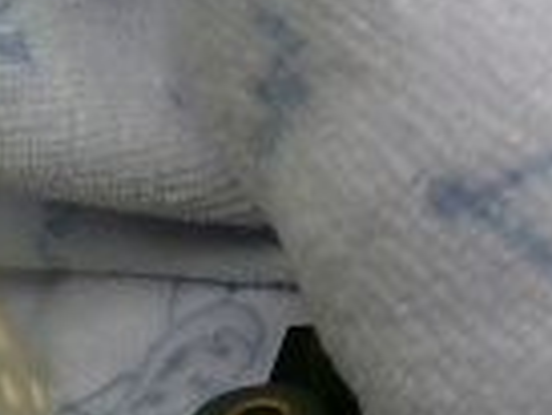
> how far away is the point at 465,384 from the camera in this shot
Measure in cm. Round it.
approx. 6 cm
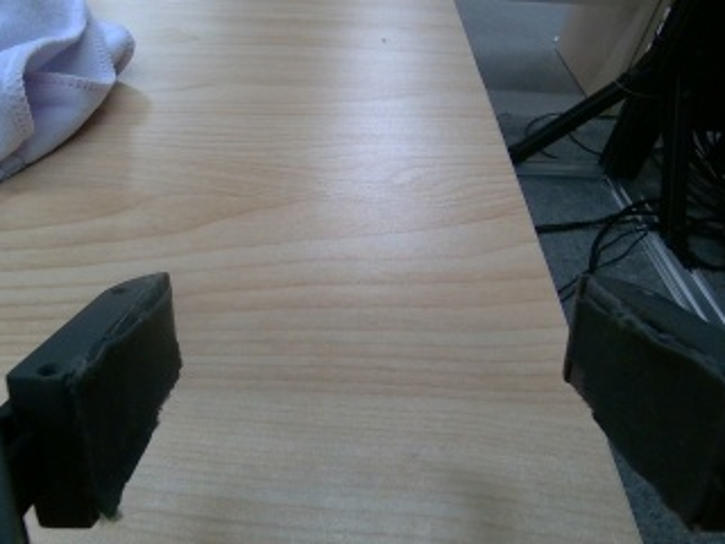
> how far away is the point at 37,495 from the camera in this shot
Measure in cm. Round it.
approx. 6 cm
